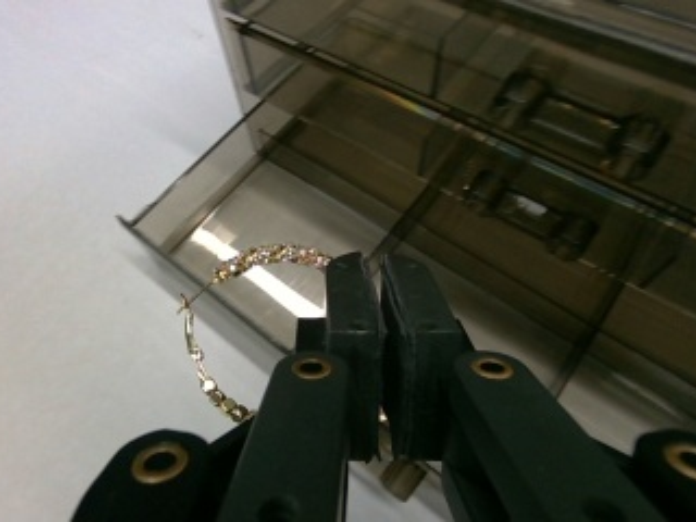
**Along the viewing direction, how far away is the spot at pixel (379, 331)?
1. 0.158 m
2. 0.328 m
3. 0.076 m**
3

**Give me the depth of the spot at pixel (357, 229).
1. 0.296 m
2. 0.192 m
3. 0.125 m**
2

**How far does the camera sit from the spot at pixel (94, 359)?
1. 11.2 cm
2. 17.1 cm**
2

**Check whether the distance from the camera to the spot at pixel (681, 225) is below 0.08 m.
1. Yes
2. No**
2

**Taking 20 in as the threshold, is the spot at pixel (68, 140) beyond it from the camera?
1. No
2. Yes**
1

